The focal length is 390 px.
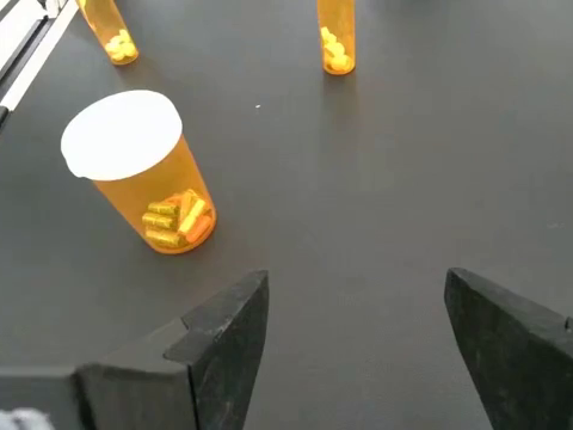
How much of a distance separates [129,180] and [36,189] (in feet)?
0.417

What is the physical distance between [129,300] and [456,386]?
147mm

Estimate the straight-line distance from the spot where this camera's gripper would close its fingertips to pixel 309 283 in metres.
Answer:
0.071

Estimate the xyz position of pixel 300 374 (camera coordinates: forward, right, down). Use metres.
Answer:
(0.154, 0.006, 0.064)

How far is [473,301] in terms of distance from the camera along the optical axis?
0.282 feet

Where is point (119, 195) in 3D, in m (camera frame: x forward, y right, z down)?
(0.159, -0.066, -0.008)

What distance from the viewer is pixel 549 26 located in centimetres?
26.3

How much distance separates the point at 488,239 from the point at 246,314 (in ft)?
0.458

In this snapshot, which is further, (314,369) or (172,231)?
(172,231)

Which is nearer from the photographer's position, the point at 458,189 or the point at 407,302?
the point at 407,302

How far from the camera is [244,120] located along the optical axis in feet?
0.822

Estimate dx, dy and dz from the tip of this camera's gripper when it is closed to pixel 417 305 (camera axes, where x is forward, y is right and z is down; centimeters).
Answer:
(5.5, 3.7, 2.0)

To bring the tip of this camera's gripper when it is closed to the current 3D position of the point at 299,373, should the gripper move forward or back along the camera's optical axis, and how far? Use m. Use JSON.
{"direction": "forward", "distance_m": 0.047}

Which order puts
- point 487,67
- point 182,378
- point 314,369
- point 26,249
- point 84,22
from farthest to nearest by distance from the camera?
point 84,22 → point 487,67 → point 26,249 → point 314,369 → point 182,378

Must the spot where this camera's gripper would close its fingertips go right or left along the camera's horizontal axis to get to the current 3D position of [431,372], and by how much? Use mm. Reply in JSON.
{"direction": "right", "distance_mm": 37}

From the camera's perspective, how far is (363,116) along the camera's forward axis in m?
0.236

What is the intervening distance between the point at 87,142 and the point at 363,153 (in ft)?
0.447

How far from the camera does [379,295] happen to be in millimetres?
168

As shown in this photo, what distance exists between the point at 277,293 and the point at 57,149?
0.181 m

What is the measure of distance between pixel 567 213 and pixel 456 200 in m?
0.052

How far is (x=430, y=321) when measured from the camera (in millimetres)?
158

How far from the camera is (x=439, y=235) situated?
180mm

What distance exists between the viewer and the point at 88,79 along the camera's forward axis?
0.994ft

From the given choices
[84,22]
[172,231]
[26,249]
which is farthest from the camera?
[84,22]

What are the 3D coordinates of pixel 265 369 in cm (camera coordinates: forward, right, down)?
(15.8, -0.8, 6.3)

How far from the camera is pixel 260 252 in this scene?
19.0 centimetres

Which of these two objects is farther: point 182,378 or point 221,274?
point 221,274
